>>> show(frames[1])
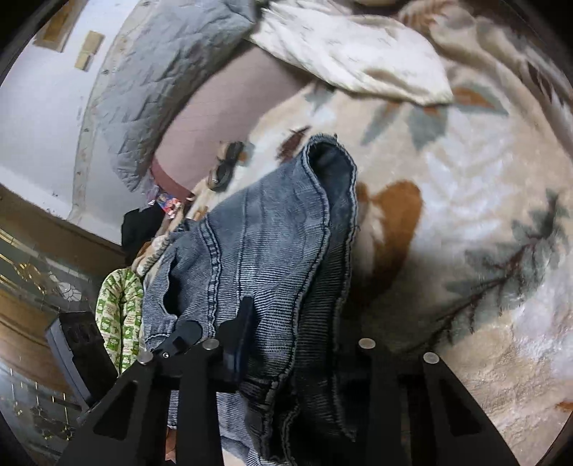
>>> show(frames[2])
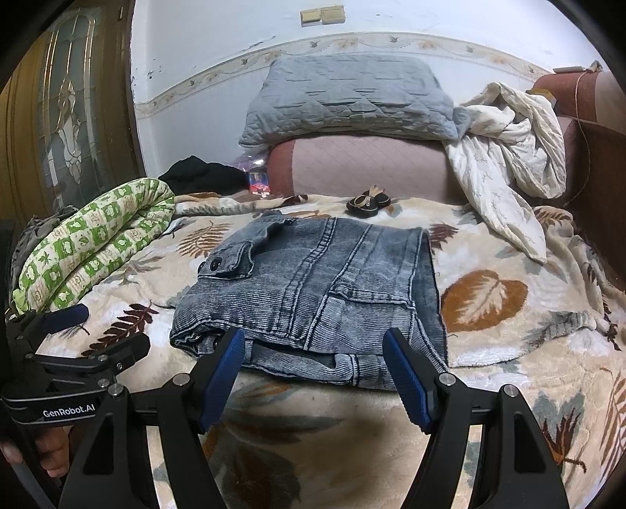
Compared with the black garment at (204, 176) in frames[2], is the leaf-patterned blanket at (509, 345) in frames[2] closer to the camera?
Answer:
Yep
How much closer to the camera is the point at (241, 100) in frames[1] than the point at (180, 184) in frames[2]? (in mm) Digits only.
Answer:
302
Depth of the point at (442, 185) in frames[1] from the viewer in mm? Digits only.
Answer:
121
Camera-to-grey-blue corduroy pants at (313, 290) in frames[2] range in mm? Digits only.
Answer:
173
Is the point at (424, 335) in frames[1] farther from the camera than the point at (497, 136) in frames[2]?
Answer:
Nope
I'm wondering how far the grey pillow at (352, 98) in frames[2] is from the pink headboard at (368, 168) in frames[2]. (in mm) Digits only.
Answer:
195
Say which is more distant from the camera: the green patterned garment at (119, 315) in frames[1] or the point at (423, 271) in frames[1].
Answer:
green patterned garment at (119, 315) in frames[1]
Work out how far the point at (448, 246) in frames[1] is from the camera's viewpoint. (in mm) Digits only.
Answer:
107
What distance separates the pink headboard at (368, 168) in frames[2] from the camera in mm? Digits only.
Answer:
552
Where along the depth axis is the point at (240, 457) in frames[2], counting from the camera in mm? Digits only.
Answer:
122
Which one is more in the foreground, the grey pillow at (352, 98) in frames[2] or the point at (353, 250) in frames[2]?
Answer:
point at (353, 250) in frames[2]
